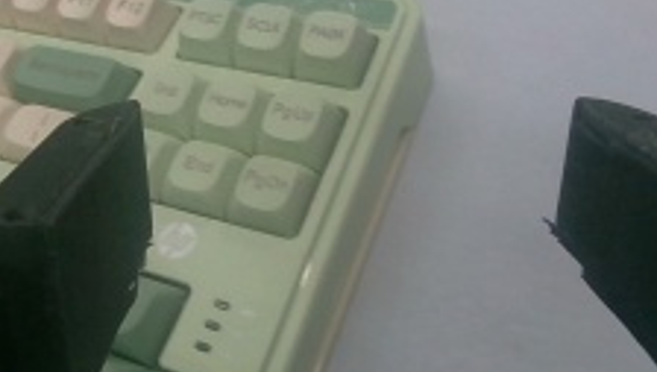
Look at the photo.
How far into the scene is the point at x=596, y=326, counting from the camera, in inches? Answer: 6.2
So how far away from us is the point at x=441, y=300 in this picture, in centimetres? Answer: 16.6
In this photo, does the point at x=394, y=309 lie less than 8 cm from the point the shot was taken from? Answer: no
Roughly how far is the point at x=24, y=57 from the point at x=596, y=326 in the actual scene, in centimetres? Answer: 17.5
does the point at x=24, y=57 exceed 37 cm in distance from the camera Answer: no
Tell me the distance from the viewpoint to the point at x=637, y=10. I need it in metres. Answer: 0.213
